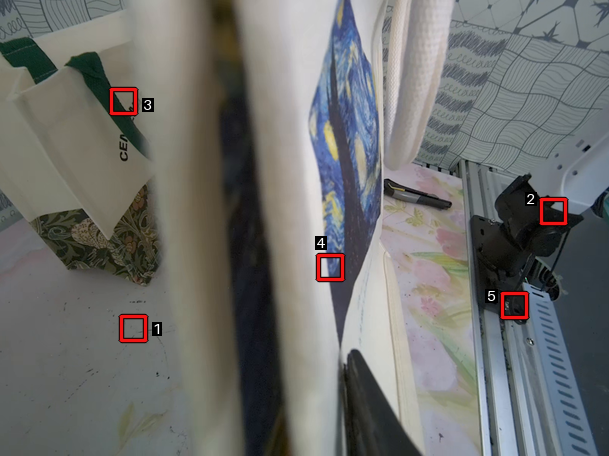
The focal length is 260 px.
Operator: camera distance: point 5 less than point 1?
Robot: Nope.
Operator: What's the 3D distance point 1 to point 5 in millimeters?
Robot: ~540 millimetres.
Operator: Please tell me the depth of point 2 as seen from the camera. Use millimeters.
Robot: ~314 millimetres.
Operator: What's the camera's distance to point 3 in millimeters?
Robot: ~298 millimetres.
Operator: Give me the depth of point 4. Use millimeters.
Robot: ~84 millimetres.
